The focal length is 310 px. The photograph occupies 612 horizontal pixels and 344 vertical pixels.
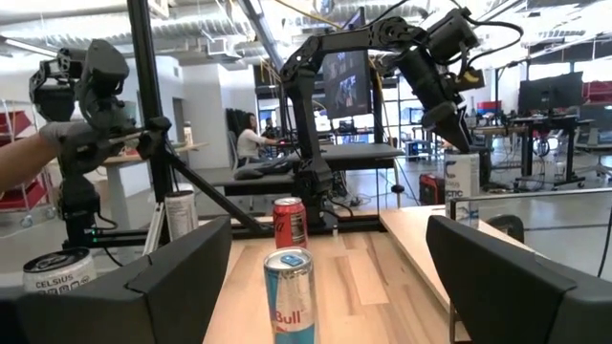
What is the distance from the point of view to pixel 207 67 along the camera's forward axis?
4976mm

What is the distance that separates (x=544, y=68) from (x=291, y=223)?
5.68 metres

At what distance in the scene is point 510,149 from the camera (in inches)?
186.55

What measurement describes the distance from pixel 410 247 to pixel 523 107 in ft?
14.83

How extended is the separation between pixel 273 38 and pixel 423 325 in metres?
4.34

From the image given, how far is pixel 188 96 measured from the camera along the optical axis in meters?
5.06

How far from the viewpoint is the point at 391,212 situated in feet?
2.48

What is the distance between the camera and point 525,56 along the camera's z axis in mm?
4601

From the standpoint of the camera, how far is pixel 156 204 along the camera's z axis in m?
0.76

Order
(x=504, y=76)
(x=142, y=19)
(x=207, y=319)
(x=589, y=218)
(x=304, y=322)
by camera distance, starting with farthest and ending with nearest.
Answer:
(x=504, y=76)
(x=589, y=218)
(x=142, y=19)
(x=304, y=322)
(x=207, y=319)

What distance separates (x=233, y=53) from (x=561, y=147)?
5021 millimetres

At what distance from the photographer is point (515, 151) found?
15.554ft

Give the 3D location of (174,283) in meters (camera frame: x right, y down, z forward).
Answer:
(-0.029, 0.024, 0.069)

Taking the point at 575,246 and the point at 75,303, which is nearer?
the point at 75,303

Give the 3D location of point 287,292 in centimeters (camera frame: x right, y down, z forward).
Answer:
(-1.8, 11.9, 31.1)

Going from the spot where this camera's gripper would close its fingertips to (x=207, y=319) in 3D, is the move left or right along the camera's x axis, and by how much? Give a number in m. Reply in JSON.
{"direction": "left", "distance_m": 0.038}

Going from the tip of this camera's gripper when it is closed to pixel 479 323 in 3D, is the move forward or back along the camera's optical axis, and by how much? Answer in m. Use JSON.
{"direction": "back", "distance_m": 0.029}

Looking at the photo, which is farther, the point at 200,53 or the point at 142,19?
the point at 200,53

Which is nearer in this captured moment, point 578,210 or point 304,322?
point 304,322

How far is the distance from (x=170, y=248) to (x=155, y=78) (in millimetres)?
772

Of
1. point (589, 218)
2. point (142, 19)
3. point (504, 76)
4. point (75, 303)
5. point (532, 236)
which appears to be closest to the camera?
point (75, 303)

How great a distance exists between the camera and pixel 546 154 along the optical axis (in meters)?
4.35

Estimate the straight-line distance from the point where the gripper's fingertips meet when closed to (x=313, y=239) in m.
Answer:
0.65

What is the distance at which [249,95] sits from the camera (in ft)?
16.62

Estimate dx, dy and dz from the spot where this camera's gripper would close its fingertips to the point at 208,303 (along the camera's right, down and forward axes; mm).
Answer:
(-38, 18, -22)

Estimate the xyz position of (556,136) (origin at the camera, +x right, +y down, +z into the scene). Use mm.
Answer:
(3473, -529, 4258)

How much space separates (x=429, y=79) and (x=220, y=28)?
435.9 cm
